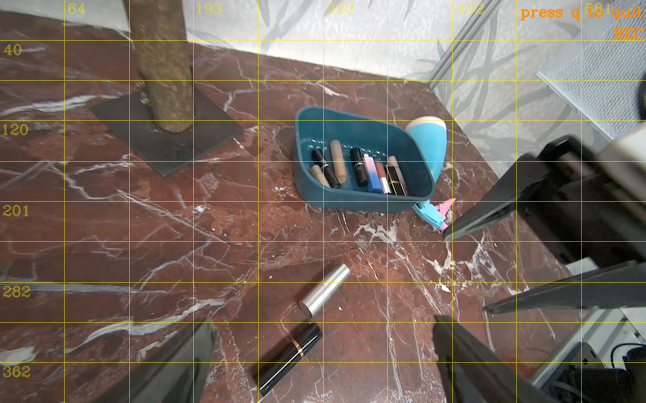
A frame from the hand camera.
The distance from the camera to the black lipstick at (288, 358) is 23.2 cm.
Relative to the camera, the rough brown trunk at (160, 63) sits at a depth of 25.4 cm.
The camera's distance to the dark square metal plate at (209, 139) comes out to 34.8 cm.
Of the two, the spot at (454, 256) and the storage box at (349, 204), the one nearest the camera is the storage box at (349, 204).
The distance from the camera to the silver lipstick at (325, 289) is 27.8 cm.
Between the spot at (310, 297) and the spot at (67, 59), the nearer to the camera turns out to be the spot at (310, 297).
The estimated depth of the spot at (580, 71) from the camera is 46.5 cm.
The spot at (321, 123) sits 40.6 cm from the camera.
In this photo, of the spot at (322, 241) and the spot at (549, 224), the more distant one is the spot at (322, 241).
